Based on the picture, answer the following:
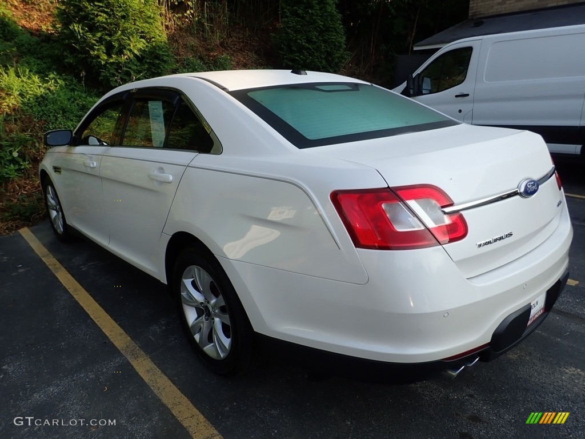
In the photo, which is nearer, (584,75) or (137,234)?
(137,234)

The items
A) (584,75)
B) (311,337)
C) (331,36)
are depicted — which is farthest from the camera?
(331,36)

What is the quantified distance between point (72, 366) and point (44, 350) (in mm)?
340

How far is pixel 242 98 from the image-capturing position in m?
2.58

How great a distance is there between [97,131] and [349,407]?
10.5 feet

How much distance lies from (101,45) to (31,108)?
62.2 inches

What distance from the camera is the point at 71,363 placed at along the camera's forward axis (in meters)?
2.87

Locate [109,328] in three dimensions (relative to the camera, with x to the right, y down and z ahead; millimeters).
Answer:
(-1284, 765, 3273)

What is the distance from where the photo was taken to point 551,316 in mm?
3131

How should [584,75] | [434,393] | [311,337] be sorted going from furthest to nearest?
[584,75]
[434,393]
[311,337]

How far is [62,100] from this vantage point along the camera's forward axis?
8.00 m

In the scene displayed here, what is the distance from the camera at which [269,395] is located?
8.16ft

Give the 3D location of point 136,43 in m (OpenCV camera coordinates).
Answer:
(-2.71, -3.06, 8.11)

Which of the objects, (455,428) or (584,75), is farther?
(584,75)

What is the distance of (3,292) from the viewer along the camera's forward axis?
394 cm

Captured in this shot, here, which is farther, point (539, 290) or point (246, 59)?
point (246, 59)

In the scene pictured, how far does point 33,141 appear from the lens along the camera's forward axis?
722 centimetres

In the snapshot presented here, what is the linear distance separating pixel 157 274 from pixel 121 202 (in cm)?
62

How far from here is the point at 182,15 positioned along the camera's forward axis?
1112cm

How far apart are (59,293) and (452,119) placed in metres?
3.33

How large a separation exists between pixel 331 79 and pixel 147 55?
632cm

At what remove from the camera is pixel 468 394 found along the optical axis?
2416 millimetres

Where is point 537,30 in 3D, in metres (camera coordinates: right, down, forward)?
(3.32, -2.56, 6.31)
